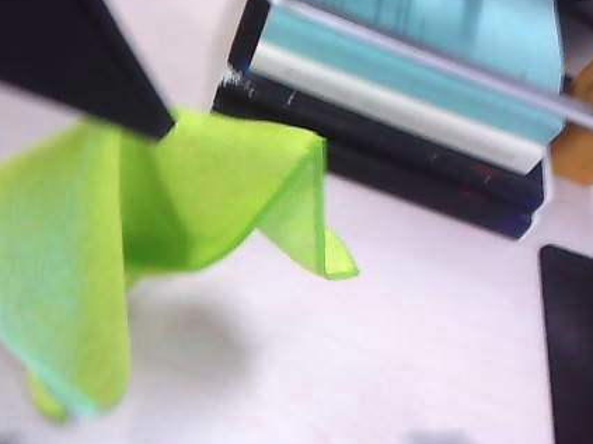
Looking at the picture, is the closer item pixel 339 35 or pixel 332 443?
pixel 332 443

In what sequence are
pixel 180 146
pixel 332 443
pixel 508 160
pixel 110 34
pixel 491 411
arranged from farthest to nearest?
pixel 508 160 > pixel 491 411 > pixel 332 443 > pixel 180 146 > pixel 110 34

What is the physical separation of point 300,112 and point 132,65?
0.331 m

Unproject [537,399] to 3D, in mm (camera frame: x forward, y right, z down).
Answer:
(497, 181, 134)

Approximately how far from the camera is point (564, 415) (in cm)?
49.4

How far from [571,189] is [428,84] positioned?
0.723 ft

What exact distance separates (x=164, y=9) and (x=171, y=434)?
37.5 cm

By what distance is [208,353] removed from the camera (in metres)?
0.427

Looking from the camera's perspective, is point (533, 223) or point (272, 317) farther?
point (533, 223)

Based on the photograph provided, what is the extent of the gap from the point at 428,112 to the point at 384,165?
55mm

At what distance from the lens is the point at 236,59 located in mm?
503

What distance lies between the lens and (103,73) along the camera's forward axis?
175 mm

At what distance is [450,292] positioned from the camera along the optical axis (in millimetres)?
520

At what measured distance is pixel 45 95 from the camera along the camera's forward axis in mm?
165

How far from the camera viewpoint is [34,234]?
0.261 metres

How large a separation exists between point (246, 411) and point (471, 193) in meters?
0.262

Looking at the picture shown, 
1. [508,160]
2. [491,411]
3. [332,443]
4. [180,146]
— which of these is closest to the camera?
[180,146]

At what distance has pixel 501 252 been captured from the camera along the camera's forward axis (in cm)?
55.9

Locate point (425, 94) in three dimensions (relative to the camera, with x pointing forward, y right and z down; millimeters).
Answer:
(508, 103, -102)

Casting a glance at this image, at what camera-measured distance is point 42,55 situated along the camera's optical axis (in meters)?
0.163

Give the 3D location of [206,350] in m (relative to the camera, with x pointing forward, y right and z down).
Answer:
(0.427, -0.060, 0.086)

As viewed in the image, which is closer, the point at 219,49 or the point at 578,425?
the point at 578,425

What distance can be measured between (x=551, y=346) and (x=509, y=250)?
0.286 feet
